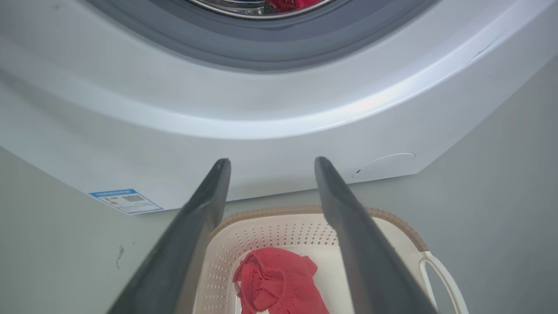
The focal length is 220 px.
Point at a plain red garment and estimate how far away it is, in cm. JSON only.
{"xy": [273, 273], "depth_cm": 32.6}
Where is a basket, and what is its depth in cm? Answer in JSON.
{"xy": [293, 229], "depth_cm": 33.9}
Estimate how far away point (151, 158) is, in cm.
27.1
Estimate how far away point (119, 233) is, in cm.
43.6
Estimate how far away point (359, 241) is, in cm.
6.7
